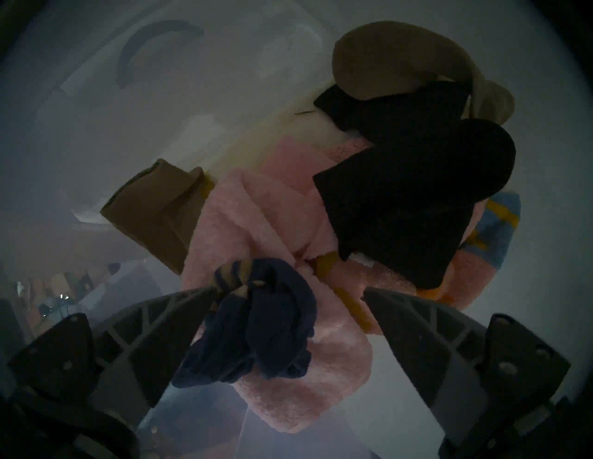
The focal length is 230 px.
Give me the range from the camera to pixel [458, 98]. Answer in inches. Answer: 5.9
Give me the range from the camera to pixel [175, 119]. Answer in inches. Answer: 9.8
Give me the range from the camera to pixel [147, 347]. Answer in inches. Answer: 2.4
